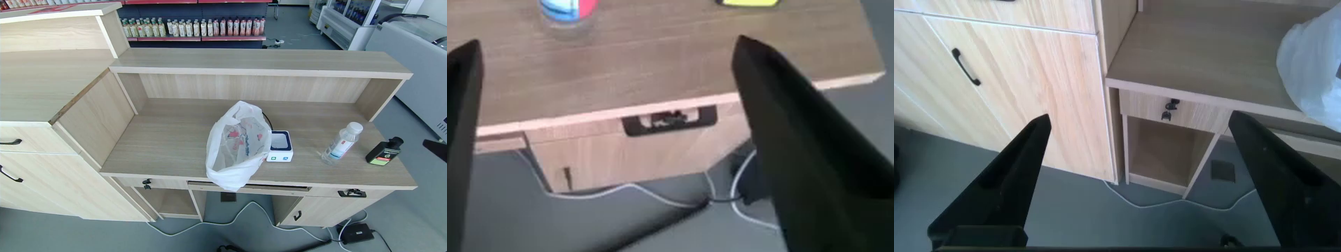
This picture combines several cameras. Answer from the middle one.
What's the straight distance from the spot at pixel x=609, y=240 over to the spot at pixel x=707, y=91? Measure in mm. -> Approximately 708 mm
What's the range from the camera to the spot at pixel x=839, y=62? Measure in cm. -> Approximately 54.7 cm
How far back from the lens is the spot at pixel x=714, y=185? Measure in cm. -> Approximately 122.0 cm
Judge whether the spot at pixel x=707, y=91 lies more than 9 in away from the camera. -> Yes
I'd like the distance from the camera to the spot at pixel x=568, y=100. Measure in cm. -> Approximately 48.5 cm
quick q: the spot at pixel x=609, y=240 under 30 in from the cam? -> No
